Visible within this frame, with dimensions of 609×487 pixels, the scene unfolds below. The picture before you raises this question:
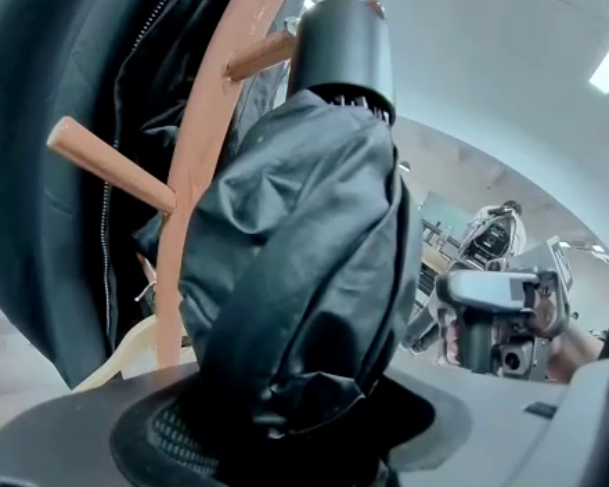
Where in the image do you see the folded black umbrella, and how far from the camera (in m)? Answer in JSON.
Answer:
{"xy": [288, 246], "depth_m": 0.069}

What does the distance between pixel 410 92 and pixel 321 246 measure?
3.937 meters

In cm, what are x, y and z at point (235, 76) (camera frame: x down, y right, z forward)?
(-10.9, -4.2, 11.2)

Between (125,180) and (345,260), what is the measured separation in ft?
0.423

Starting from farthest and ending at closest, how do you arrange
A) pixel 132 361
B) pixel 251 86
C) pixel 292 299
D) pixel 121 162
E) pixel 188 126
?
pixel 132 361, pixel 251 86, pixel 188 126, pixel 121 162, pixel 292 299

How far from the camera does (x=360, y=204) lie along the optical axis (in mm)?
71

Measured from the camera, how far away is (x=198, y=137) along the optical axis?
4.88 inches

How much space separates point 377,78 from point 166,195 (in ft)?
0.482

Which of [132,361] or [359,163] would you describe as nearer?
[359,163]

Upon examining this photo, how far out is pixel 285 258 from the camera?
6.8cm

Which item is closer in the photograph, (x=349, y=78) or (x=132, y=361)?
(x=349, y=78)

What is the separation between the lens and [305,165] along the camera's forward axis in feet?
0.257

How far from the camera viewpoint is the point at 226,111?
0.127 meters

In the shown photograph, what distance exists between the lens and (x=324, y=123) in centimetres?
8.0

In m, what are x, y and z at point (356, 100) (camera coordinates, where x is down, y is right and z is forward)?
(-0.071, 0.026, 0.092)

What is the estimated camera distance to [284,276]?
0.220ft

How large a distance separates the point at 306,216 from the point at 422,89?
391.1cm

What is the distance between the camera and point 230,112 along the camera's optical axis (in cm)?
13.1
